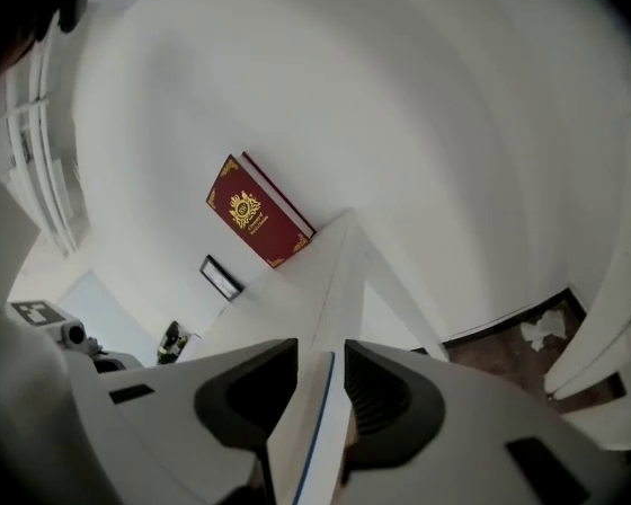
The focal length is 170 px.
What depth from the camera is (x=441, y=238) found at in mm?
342

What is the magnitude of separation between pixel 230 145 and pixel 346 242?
14.78 inches

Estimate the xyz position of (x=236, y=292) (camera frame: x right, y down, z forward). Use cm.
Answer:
(-33.7, 16.7, 67.7)

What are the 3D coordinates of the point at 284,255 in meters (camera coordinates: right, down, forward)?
(-0.081, 0.007, 0.441)

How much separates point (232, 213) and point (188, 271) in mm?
585

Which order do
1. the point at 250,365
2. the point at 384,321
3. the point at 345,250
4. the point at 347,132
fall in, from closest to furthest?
the point at 250,365 → the point at 345,250 → the point at 347,132 → the point at 384,321

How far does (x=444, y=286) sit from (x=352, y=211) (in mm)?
345

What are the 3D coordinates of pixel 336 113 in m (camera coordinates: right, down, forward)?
(0.037, -0.263, 0.271)

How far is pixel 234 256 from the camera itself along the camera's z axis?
57.8cm

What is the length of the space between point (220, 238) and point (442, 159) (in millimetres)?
652

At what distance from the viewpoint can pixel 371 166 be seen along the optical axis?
0.31 meters

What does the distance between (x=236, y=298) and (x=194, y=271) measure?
0.28 meters

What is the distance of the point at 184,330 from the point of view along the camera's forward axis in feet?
5.49

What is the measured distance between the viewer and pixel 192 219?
536 millimetres

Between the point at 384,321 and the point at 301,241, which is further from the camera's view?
the point at 384,321

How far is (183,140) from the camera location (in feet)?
1.21

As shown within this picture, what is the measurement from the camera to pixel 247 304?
394mm

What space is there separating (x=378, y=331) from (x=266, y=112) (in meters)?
0.75

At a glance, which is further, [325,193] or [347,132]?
[325,193]

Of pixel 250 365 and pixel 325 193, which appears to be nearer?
pixel 250 365

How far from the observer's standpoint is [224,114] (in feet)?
1.03

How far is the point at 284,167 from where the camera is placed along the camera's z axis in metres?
0.36

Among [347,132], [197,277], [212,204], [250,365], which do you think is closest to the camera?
[250,365]
